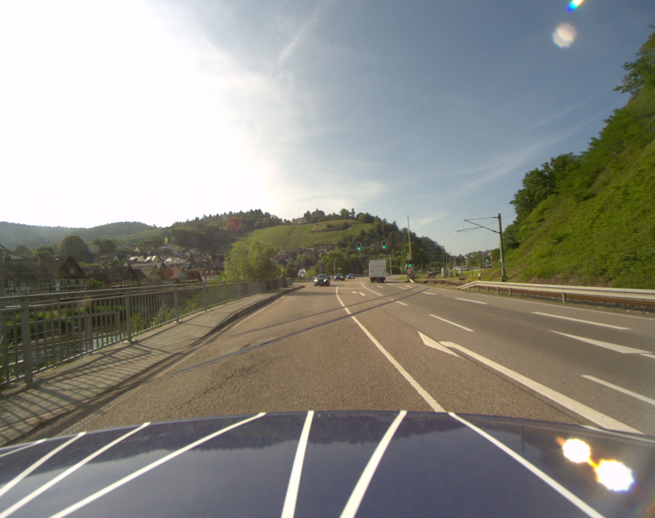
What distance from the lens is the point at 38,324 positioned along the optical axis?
420cm

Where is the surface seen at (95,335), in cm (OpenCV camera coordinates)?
(-481, 157, 527)

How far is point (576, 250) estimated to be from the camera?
82.0 ft

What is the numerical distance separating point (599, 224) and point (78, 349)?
120 ft

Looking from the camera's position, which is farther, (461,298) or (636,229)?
(636,229)

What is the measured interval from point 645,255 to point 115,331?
81.5 feet

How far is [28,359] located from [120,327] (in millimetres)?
1565

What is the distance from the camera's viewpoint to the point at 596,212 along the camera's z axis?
90.3ft

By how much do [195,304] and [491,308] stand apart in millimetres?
12714

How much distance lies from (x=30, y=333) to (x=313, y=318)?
8064mm

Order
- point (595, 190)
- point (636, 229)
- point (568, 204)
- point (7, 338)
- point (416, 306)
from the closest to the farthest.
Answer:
point (7, 338) < point (416, 306) < point (636, 229) < point (595, 190) < point (568, 204)

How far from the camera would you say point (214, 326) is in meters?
8.63

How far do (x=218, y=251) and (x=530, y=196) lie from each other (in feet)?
291

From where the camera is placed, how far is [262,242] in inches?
1037

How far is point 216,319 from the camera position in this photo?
9.68 meters

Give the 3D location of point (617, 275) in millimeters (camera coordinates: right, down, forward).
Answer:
(17237, 1031, 17415)

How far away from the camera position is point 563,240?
28099 millimetres

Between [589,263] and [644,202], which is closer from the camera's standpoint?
[589,263]

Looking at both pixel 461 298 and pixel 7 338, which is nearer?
pixel 7 338

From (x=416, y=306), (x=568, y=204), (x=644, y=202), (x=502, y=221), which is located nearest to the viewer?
(x=416, y=306)

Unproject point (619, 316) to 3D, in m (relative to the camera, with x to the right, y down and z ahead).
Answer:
(9.67, 1.95, 9.65)

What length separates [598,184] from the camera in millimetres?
34871

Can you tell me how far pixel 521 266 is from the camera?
37.0 meters
